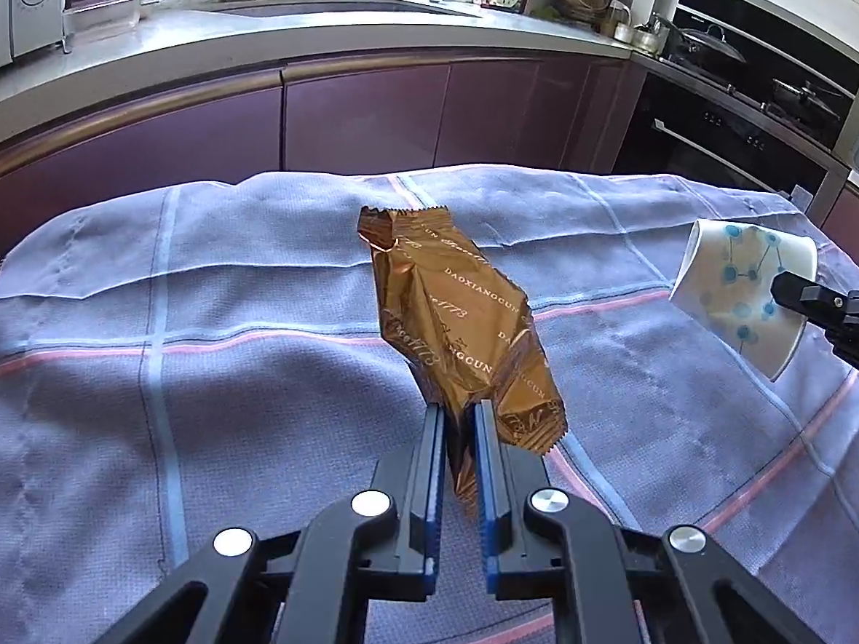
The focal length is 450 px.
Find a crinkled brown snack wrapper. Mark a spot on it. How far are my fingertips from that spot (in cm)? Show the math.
Where the fingertips would meet: at (456, 417), depth ≈ 13.1 cm
Crinkled brown snack wrapper: at (459, 327), depth ≈ 13.0 cm
Ahead = object depth − fingertip depth = 13.0 − 13.1 = -0.1 cm
Right of the fingertips ≈ 0.1 cm
Down from the fingertips ≈ -2.7 cm
Straight-line distance = √(ahead² + right² + down²) = √((-0.1)² + 0.1² + (-2.7)²) = 2.7 cm
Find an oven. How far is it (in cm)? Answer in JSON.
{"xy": [729, 123], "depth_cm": 126.9}
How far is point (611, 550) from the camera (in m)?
0.06
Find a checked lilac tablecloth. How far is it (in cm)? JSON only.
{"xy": [197, 385], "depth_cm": 15.6}
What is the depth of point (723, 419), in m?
0.22
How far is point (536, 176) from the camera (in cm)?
36.5
